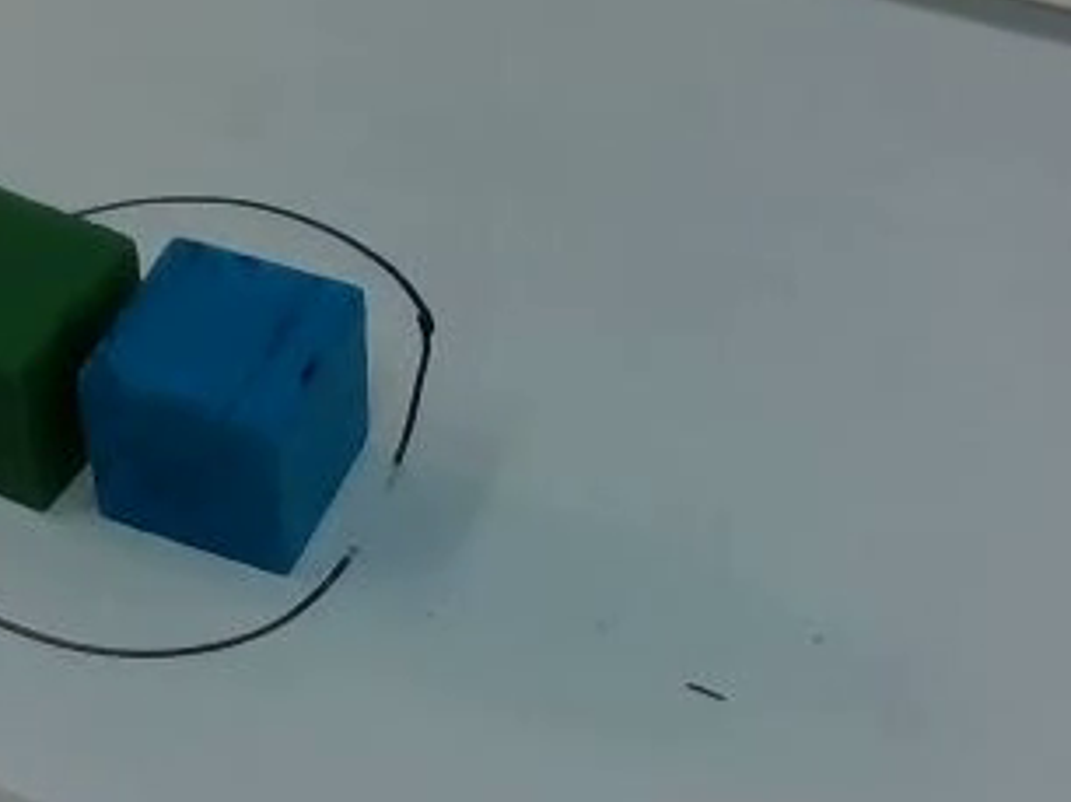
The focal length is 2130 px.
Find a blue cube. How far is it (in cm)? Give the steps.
Location: (225, 390)
Endpoints: (181, 539), (268, 265)
Size in pixels = √((268 − 181)² + (539 − 265)²) = 287 px
True size ≈ 6.5 cm
Depth = focal length × true size ÷ size in pixels = 2130 × 6.5 ÷ 287 = 48.2 cm
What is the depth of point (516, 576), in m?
0.492
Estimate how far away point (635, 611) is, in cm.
48.5
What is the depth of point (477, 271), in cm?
56.1
